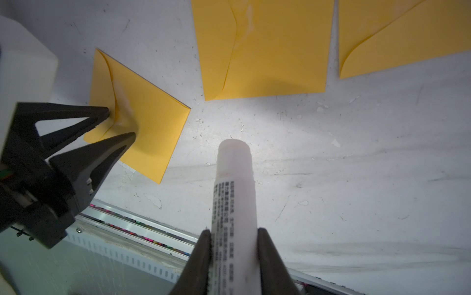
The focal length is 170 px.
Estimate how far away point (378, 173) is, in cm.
16.3
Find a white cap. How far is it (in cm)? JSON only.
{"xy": [228, 166], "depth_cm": 9.6}
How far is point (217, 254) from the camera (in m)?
0.074
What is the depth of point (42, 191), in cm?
11.3
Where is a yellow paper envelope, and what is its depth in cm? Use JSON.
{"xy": [264, 41], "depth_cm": 13.8}
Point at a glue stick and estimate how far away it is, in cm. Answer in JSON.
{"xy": [234, 267], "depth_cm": 6.9}
